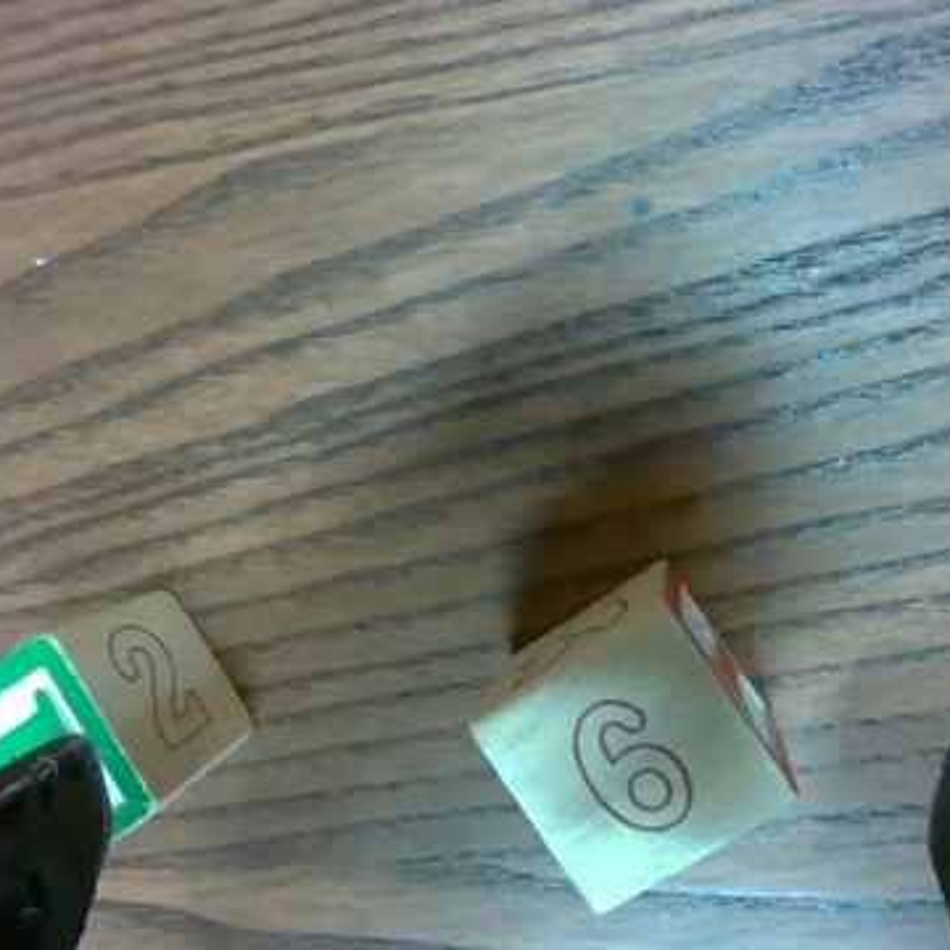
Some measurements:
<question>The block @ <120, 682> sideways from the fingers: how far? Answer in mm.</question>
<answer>left by 58</answer>
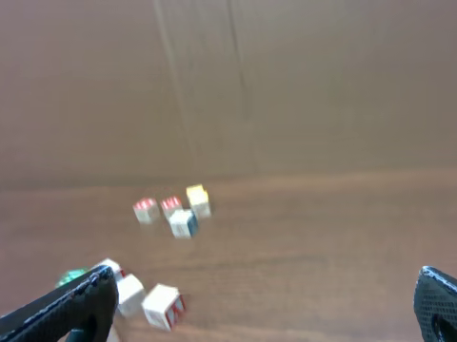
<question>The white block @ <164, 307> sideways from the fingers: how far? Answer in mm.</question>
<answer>left by 107</answer>
